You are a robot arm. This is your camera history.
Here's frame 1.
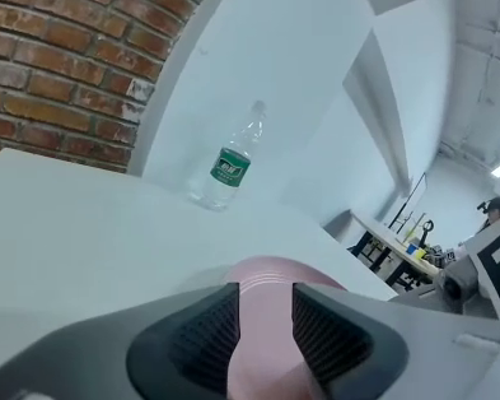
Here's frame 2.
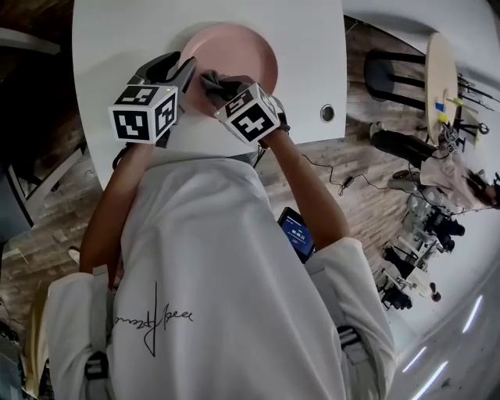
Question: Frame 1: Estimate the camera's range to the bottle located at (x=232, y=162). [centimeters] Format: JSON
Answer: {"value_cm": 33.4}

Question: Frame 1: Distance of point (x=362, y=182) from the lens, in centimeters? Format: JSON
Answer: {"value_cm": 142.8}

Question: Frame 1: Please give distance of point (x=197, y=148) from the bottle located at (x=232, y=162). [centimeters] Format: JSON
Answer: {"value_cm": 9.0}

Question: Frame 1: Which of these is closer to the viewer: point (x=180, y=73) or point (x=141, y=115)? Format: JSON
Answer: {"value": "point (x=180, y=73)"}

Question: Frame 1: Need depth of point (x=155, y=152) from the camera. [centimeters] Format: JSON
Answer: {"value_cm": 33.4}

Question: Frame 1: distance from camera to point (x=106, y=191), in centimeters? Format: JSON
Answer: {"value_cm": 25.9}

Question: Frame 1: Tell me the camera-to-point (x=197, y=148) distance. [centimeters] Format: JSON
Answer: {"value_cm": 37.1}

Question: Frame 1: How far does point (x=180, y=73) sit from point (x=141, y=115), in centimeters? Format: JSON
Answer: {"value_cm": 21.5}

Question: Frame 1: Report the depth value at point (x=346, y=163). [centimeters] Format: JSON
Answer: {"value_cm": 113.5}

